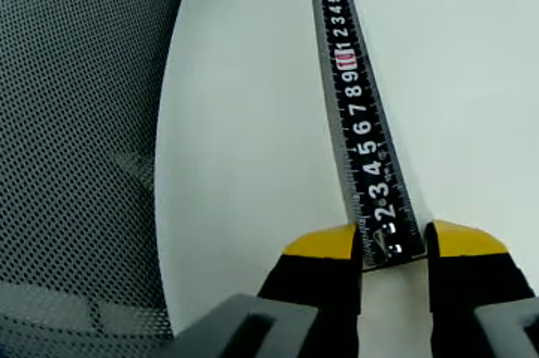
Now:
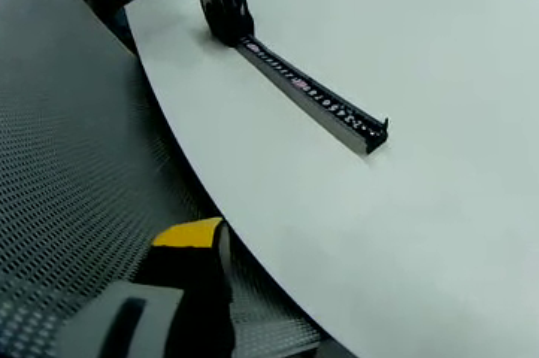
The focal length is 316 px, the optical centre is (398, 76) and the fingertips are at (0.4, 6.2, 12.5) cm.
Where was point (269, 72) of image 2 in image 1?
[318, 9]
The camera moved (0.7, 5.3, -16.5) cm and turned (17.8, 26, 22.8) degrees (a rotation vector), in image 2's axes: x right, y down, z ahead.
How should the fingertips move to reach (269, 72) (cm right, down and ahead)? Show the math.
In image 1: (318, 9)
Lens distortion: small
With the camera's turn undone = (318, 9) rotated by (-17.8, -26, -22.8) degrees = (129, 184)
Shift in x = 129 - 269 = -140 px
Pixels from centre = 129 - 398 = -269 px
Depth = (focal length · move right - pixels from centre · move ahead) / shift = (316 · 0.7 - (-269) · (-16.5)) / (-140) = (221.2 - 4438.5) / (-140) = -4217.3 / (-140) = 30.1 cm
Right of the camera ≈ -13.1 cm
Down from the camera ≈ -0.4 cm
Offset = (right, down, depth) - fingertips = (-13.1, -0.4, 30.1) - (0.4, 6.2, 12.5) = (-13.5, -6.6, 17.6) cm
Between the fingers? no
